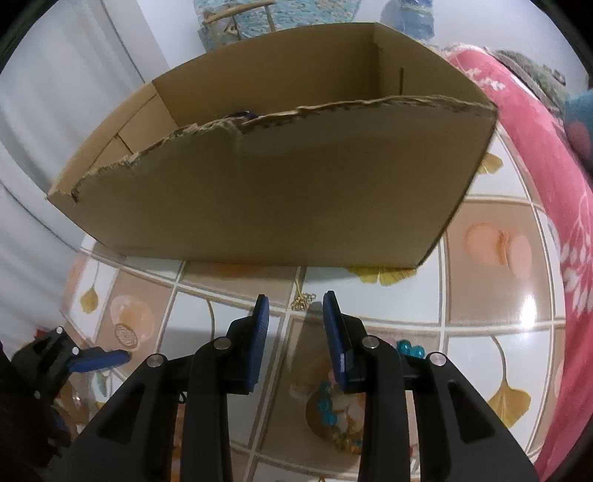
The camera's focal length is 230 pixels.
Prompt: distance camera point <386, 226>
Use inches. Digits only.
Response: 3.8

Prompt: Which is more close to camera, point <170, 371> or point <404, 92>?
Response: point <170, 371>

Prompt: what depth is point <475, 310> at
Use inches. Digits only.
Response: 4.2

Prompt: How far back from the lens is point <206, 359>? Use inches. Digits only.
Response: 2.7

